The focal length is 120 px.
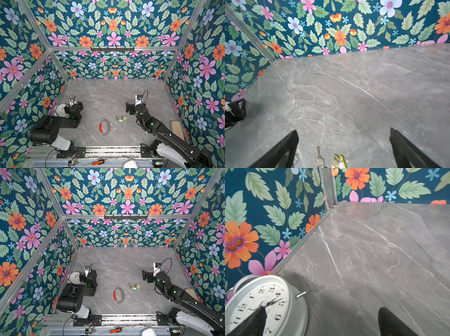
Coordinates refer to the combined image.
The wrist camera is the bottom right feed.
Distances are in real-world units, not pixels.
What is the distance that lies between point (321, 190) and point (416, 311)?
45.2cm

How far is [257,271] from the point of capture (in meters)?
0.281

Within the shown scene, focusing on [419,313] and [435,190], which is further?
[435,190]

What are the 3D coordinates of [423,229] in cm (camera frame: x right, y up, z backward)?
(18.8, 4.8, -28.3)

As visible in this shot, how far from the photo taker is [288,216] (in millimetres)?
336

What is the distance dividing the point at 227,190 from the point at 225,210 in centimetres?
3.6

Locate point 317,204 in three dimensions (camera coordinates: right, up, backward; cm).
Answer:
(-8.3, 18.0, -44.9)

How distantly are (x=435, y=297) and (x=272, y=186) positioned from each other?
0.383 m

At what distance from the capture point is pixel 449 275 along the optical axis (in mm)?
203

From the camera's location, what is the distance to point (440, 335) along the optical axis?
0.154m

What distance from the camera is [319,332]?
0.163 m

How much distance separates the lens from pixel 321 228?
34.4cm

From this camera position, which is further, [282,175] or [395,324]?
[282,175]

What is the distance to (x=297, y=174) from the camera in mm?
332

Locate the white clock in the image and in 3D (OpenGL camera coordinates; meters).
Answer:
(271,296), at (-0.094, -0.059, -0.154)

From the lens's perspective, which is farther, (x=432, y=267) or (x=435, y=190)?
(x=435, y=190)

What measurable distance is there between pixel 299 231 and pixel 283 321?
0.305 metres

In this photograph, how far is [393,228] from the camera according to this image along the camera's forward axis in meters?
0.299
